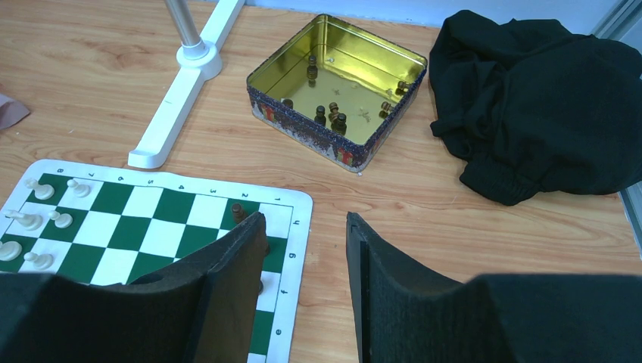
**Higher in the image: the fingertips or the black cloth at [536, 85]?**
The black cloth at [536, 85].

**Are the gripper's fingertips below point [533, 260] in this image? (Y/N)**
N.

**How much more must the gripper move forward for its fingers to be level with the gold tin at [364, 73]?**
Approx. 34 cm.

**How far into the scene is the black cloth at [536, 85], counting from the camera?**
Approx. 32 cm.

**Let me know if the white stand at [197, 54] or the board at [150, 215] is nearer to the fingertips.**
The board.

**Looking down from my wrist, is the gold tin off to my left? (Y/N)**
N.

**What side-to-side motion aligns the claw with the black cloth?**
Right 22 cm.

